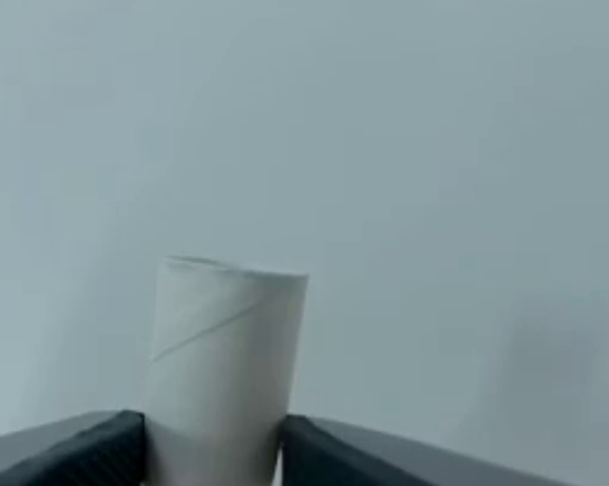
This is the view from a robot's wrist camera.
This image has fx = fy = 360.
Of pixel column 231, row 389 and pixel column 48, row 354, which has the smaller depth? Reply in plain English. The nearer one is pixel column 231, row 389.
I'm trying to tell which is farther from the camera, pixel column 119, row 231 or pixel column 103, row 55. Reply in plain English. Pixel column 103, row 55 is the farther one.
Estimate the camera's range to pixel column 43, row 46. Reply in plain English. Its depth is about 13.9 inches.
Tell me the distance from the camera to pixel column 119, row 197. Reply in plain English. 10.7 inches, roughly.
What distance is there between pixel column 48, row 354 and pixel column 103, row 55? Reply in plain English. Straight line: 12.5 inches.
